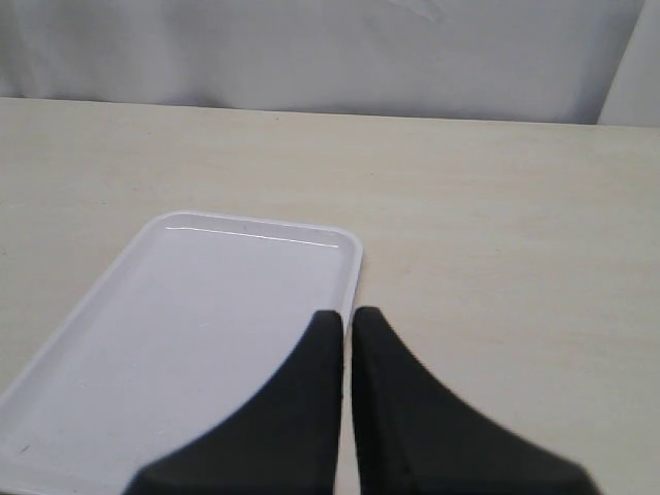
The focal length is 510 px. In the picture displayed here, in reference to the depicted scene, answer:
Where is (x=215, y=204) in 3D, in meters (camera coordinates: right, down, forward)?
(-0.110, -0.022, 0.493)

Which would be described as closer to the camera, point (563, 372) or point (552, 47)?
point (563, 372)

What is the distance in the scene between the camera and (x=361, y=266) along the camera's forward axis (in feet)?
1.373

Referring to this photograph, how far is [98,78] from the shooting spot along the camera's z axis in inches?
26.78

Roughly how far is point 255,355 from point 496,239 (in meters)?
0.239

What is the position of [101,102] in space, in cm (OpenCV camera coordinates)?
(-30.7, -16.8, 69.2)

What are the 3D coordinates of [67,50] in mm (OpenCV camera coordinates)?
(-336, -228, 661)

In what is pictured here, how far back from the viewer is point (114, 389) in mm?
317

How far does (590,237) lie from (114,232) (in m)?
0.422

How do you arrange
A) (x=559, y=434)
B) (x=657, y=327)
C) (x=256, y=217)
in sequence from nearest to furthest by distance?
(x=559, y=434) < (x=657, y=327) < (x=256, y=217)

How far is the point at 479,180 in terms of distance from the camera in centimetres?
53.0

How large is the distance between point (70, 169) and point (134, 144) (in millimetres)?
77

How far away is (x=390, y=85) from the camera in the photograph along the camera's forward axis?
647 millimetres

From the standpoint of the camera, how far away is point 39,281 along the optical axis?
40.2cm

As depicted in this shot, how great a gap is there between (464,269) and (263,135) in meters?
0.310

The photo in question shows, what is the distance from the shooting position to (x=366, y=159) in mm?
565

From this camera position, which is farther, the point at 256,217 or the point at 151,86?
the point at 151,86

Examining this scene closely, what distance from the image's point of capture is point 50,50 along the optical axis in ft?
2.177

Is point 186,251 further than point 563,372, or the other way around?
point 186,251

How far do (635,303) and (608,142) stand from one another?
0.276 meters

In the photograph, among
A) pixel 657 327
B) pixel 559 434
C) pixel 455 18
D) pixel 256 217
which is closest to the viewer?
pixel 559 434

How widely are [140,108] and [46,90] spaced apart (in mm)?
140

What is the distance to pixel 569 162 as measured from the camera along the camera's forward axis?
562mm
